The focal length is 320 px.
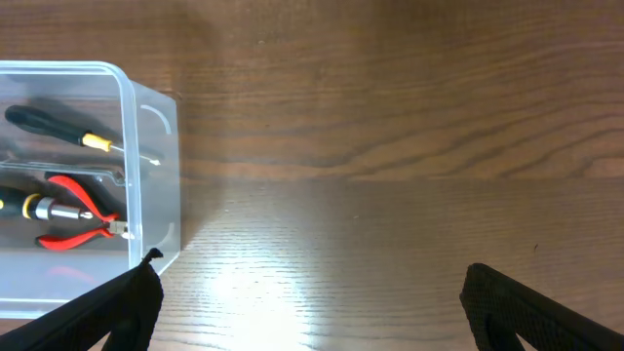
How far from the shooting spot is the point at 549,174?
0.298 meters

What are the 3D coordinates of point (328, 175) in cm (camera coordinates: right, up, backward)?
(1.8, -0.1, -31.0)

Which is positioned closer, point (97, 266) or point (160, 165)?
point (160, 165)

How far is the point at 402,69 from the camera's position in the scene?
0.973 feet

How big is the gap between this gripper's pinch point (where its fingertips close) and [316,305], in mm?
249

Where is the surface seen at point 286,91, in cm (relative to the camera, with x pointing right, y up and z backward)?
(-2.2, 8.0, -30.5)

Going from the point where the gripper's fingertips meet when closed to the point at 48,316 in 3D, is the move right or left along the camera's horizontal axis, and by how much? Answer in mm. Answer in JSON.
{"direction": "left", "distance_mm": 51}

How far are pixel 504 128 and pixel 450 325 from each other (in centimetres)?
20.1

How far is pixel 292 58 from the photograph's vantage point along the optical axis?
301mm

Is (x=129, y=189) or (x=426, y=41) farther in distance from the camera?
(x=426, y=41)

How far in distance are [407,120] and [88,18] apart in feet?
1.074

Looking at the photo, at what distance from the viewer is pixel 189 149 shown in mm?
315

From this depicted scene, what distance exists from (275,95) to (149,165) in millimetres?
129

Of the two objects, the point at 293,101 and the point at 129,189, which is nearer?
the point at 129,189

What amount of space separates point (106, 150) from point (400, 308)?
1.087ft

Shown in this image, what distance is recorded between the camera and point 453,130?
29.9cm

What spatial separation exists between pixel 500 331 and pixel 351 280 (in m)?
0.247

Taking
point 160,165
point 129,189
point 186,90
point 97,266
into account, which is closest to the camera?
point 129,189

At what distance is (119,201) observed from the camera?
1.059 feet

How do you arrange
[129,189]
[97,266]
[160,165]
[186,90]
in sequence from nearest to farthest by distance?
1. [129,189]
2. [160,165]
3. [186,90]
4. [97,266]

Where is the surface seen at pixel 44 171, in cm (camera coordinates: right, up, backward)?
(-27.4, 0.3, -32.3)

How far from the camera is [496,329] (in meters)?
0.081

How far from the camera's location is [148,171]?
26.1cm

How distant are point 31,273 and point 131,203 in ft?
0.637

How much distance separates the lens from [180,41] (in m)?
0.306

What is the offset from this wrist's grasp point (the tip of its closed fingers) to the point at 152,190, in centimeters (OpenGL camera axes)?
(-13.2, 2.1, -17.2)

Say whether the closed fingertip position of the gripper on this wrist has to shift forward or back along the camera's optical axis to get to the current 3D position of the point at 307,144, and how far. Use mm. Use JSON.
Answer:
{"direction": "forward", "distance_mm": 213}
